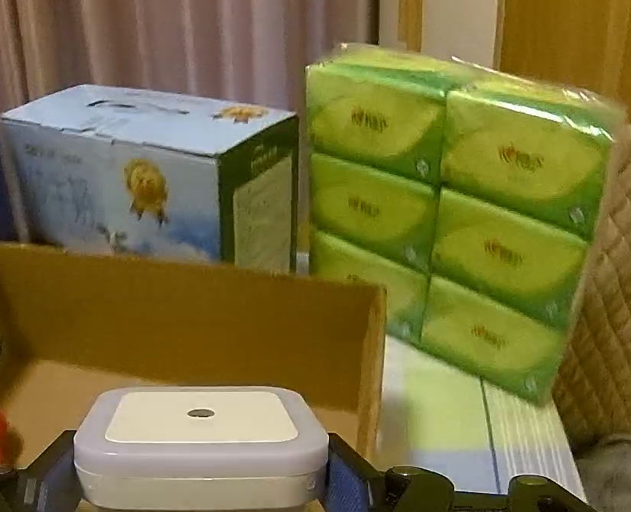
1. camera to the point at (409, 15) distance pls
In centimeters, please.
Close to 86.7 cm.
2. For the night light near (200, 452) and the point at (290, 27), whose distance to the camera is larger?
The more distant is the point at (290, 27).
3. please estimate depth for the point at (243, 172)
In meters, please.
0.428 m, roughly.
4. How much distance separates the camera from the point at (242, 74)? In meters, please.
1.318 m or so.
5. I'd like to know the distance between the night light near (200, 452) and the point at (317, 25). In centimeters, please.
It's about 135.7 cm.
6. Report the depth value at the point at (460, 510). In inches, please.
Close to 3.3 in.
